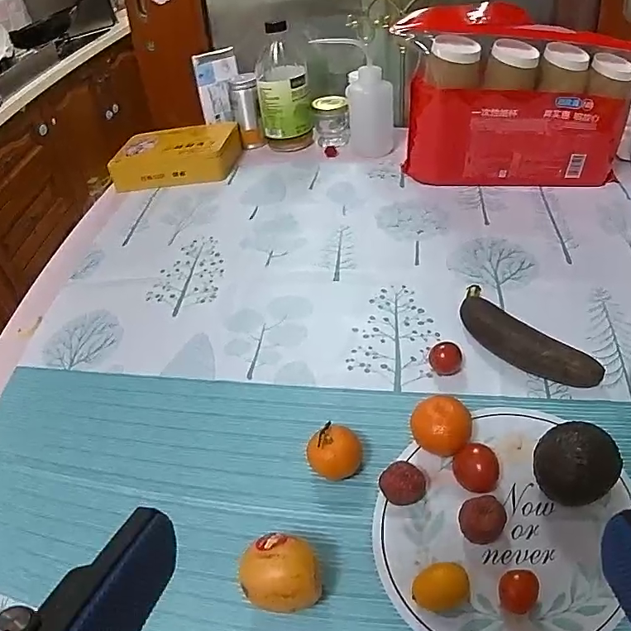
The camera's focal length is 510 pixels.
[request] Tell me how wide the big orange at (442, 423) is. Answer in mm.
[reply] 43 mm.
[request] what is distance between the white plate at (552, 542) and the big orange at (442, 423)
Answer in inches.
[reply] 4.6 in.
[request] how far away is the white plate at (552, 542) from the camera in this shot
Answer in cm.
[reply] 32.6 cm.
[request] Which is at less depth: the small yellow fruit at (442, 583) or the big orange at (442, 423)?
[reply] The small yellow fruit.
